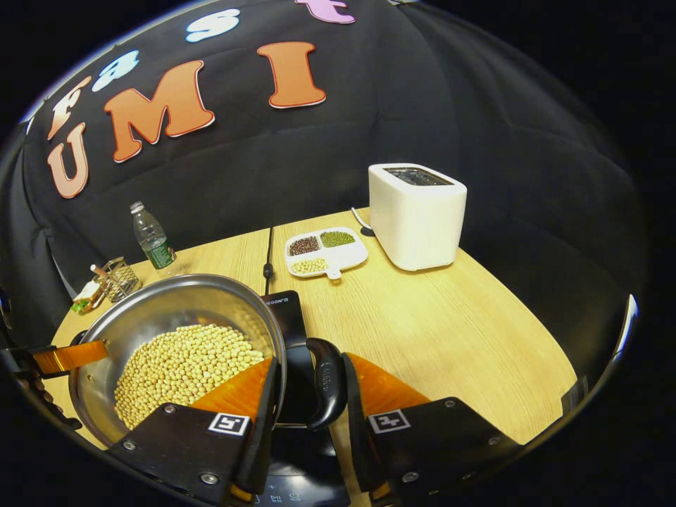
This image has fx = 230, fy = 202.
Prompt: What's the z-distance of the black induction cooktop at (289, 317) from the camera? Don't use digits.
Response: twenty-seven centimetres

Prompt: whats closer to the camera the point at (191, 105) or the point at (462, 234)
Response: the point at (191, 105)

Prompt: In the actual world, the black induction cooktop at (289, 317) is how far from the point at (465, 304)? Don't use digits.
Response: twenty-six centimetres

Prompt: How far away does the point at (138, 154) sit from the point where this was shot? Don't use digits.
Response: forty-one centimetres

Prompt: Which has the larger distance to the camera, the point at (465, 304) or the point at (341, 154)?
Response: the point at (341, 154)

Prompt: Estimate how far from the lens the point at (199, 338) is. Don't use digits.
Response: twenty centimetres

